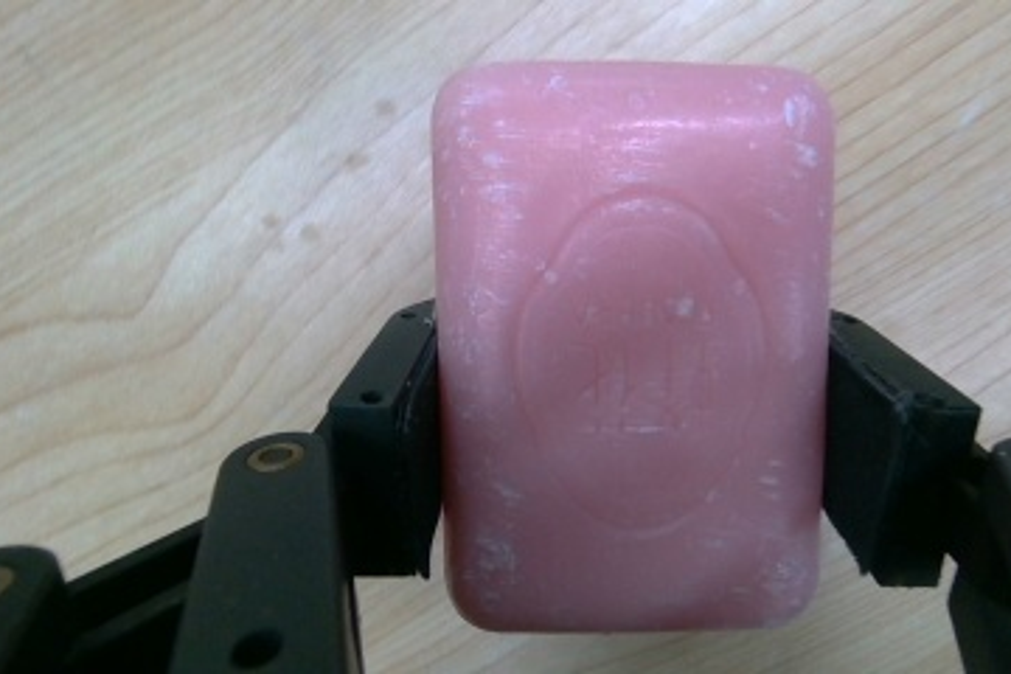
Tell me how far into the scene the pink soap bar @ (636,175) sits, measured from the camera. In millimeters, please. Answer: 64 mm.
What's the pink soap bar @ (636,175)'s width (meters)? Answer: 0.044 m.
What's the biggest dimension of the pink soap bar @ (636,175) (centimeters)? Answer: 6.4 cm.
